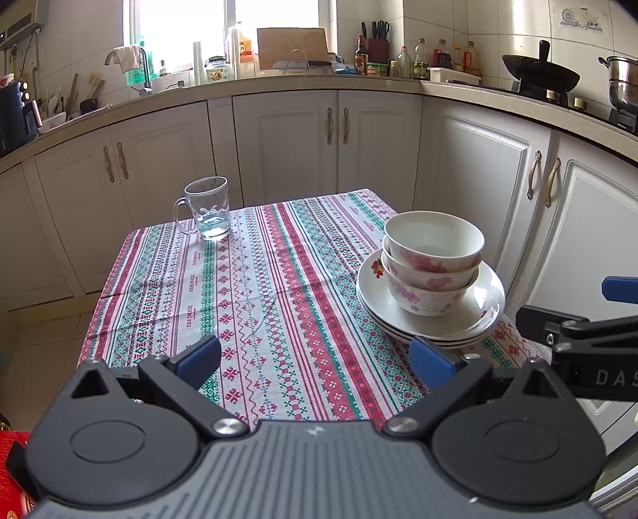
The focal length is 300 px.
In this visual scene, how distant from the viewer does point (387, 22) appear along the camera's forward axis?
1133 mm

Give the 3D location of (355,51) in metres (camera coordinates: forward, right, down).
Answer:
(1.260, 0.211, -1.148)

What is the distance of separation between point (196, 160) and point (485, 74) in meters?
1.465

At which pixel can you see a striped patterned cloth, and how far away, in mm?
(259,300), 390 mm

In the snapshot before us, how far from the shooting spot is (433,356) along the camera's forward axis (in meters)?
0.119

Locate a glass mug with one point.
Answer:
(205, 210)

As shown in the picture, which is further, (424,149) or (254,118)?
(424,149)

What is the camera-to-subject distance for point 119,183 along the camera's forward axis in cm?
90.6

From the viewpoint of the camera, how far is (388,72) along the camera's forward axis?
121.9cm

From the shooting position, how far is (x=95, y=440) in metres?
0.041

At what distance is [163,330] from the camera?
1.134 feet

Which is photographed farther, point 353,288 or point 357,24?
point 357,24

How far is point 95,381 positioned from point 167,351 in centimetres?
27.3

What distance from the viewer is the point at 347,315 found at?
14.24 inches

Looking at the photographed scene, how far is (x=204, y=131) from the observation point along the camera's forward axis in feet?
3.013

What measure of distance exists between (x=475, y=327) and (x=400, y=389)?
10.8 cm

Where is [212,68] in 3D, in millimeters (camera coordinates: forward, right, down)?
(1105, -488, -940)

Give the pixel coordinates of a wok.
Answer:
(540, 74)

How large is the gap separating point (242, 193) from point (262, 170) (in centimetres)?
11.8

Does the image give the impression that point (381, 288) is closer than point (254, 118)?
Yes
